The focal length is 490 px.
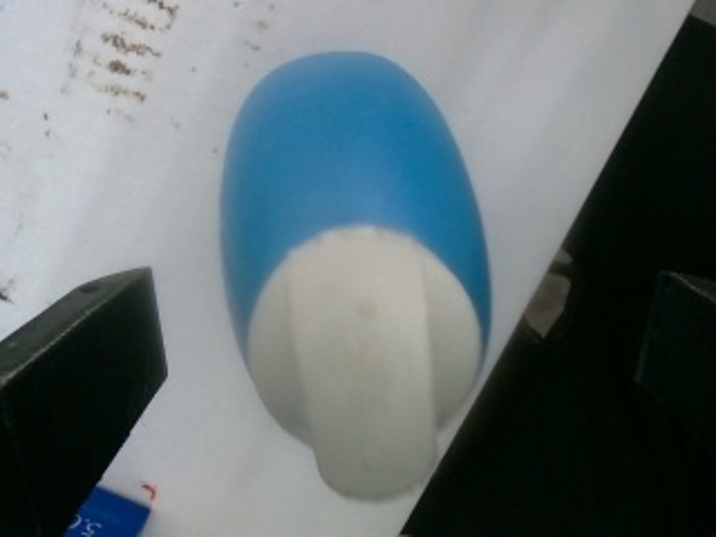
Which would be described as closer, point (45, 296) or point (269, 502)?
point (45, 296)

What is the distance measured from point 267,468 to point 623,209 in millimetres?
318

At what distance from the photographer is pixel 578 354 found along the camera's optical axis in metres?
0.420

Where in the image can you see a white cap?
[370, 361]

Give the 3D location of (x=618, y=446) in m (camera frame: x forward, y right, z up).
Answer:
(0.386, 0.207, -0.141)

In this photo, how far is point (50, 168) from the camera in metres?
0.242

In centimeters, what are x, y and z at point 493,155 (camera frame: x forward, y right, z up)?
(24.7, 6.9, 5.7)

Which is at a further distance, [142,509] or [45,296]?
[142,509]

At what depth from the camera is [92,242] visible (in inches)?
9.86

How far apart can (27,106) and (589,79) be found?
27.9 centimetres

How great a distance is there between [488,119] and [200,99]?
144 millimetres

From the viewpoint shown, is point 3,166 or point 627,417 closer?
point 3,166

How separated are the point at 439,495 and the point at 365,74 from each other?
1.081 ft

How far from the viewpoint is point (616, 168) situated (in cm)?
36.1

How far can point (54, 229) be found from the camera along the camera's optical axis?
249mm

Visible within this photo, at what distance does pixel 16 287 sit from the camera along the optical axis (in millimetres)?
254

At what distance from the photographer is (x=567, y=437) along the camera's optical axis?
1.283 feet

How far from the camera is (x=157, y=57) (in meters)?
0.233
